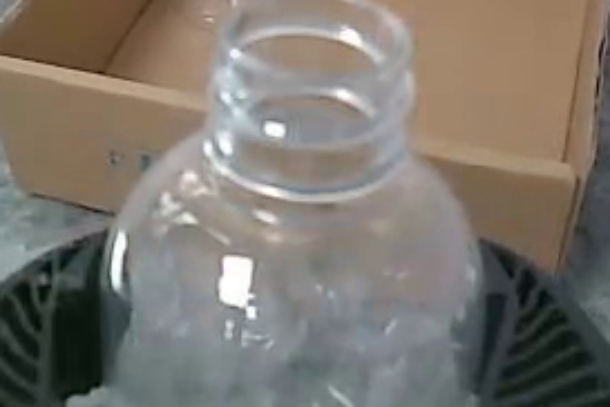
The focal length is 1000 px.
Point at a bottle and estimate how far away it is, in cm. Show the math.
Pixel: (296, 294)
Endpoints: (106, 292), (481, 292)
Size in the image = 481 - 106 = 375 px
Physical size ≈ 4.3 cm
Depth = focal length * physical size / size in the image = 1000 * 4.3 / 375 = 11.5 cm
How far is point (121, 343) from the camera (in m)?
0.12
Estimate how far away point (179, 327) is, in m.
0.11
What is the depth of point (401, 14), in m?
0.36
